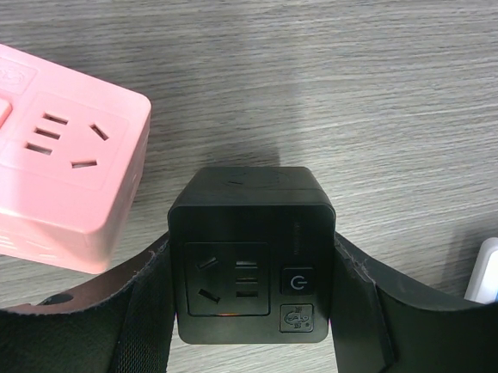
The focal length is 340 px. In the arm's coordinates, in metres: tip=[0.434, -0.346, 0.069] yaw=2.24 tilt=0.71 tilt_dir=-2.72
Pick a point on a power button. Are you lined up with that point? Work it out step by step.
Power button: at (298, 281)
Going straight down, the gripper lands at: (256, 235)
Error right in the picture ≈ 0.009 m
Error up in the picture ≈ -0.008 m
Picture right, in the arm's axes = (cos(yaw), sin(yaw)) = (cos(2.24), sin(2.24)) = (-0.620, 0.784)
Picture up, in the arm's axes = (-sin(yaw), cos(yaw)) = (-0.784, -0.620)
Move = error right × picture right + error up × picture up = 0.009 × (-0.620, 0.784) + (-0.008) × (-0.784, -0.620) = (0.001, 0.012) m
Goal = tip + move = (0.434, -0.346) + (0.001, 0.012) = (0.435, -0.334) m
Length of the move = √(0.001² + 0.012²) = 0.012 m
Lined up (within 0.02 m)? 0.012 < 0.02, so yes
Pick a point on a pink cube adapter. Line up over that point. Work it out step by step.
Pink cube adapter: at (61, 175)
Going straight down, the gripper lands at: (256, 235)
Error right in the picture ≈ -0.068 m
Error up in the picture ≈ 0.032 m
Picture right, in the arm's axes = (cos(yaw), sin(yaw)) = (cos(2.24), sin(2.24)) = (-0.620, 0.784)
Picture up, in the arm's axes = (-sin(yaw), cos(yaw)) = (-0.784, -0.620)
Move = error right × picture right + error up × picture up = -0.068 × (-0.620, 0.784) + 0.032 × (-0.784, -0.620) = (0.017, -0.073) m
Goal = tip + move = (0.434, -0.346) + (0.017, -0.073) = (0.451, -0.419) m
Length of the move = √(0.017² + (-0.073)²) = 0.075 m
Lined up already (within 0.02 m)? 0.075 ≥ 0.02, so no
